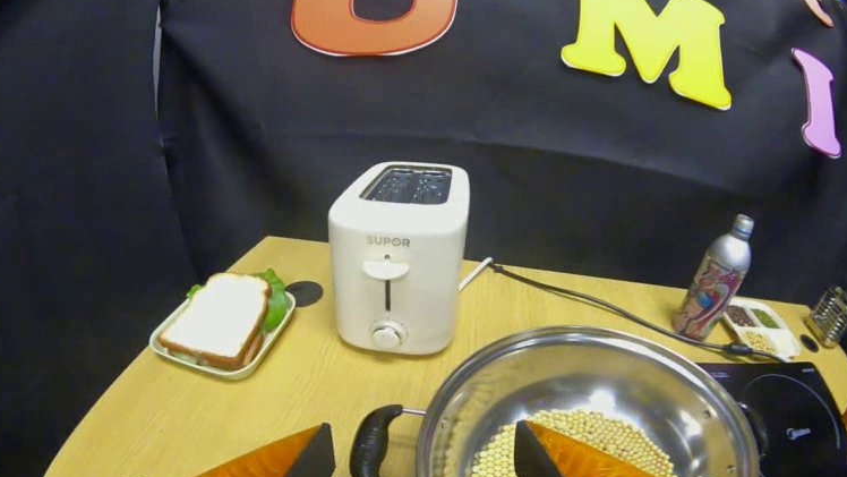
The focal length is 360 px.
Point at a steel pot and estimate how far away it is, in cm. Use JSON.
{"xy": [618, 382], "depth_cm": 29.6}
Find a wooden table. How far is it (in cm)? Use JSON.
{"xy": [188, 422], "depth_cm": 24.8}
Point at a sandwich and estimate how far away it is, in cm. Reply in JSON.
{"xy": [219, 322], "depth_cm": 31.7}
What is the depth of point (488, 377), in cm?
27.0
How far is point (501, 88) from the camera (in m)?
0.49
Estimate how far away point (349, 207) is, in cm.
30.2
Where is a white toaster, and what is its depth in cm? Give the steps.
Location: (398, 257)
Edge pixels: (329, 249), (461, 264)
Size in pixels = sqrt((461 - 329)^2 + (264 - 249)^2) = 133 px
Physical size ≈ 11.2 cm
Distance from the camera = focal length * physical size / size in pixels = 360 * 11.2 / 133 = 30.3 cm
